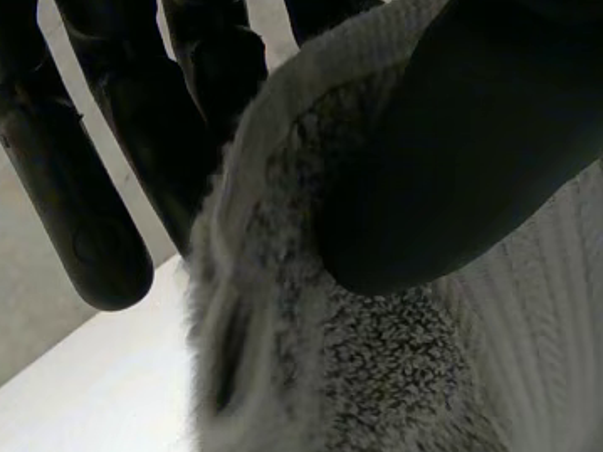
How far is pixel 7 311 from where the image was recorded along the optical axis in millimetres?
688

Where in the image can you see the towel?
[432, 417]

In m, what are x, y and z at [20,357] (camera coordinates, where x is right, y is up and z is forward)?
(-0.303, -0.142, 0.699)

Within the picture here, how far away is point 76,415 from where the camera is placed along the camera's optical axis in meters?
0.55

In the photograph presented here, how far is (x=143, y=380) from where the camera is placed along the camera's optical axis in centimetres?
55.2

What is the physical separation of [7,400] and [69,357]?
75mm

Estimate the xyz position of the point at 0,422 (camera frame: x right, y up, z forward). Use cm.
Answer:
(-29.1, -19.0, 61.8)

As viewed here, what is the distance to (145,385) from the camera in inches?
21.35

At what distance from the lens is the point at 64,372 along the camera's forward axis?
0.64m

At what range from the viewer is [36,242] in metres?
0.69

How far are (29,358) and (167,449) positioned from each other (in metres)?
0.32

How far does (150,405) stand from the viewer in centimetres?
51.4

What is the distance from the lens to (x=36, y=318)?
0.70 metres
